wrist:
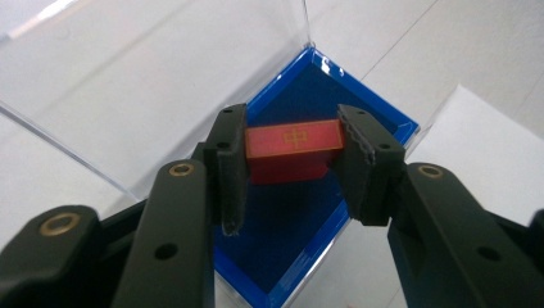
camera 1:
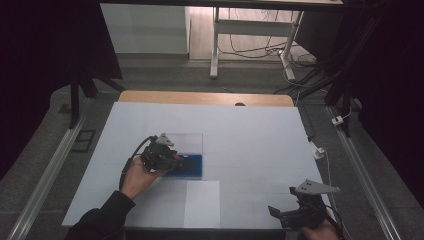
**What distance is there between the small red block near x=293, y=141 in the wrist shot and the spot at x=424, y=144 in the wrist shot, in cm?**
11.4 cm.

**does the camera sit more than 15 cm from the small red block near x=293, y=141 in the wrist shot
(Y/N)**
N.

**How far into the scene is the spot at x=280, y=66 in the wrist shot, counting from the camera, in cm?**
18.8 cm.

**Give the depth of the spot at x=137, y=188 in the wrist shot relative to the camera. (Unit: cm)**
15.7 cm.

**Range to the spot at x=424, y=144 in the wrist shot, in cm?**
17.2 cm.

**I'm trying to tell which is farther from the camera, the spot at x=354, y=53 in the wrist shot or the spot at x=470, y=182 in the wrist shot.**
The spot at x=354, y=53 in the wrist shot.

